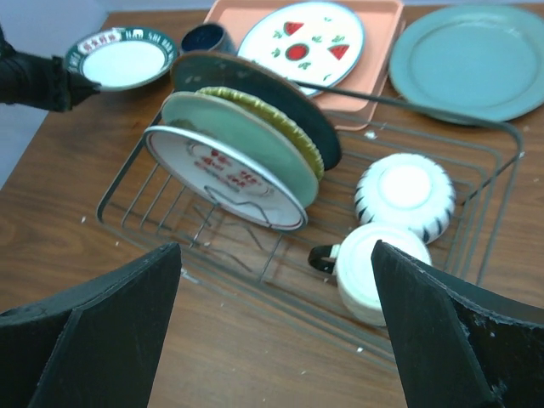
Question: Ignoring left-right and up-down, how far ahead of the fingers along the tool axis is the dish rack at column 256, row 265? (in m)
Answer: 0.141 m

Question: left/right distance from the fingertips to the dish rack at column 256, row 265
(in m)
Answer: 0.028 m left

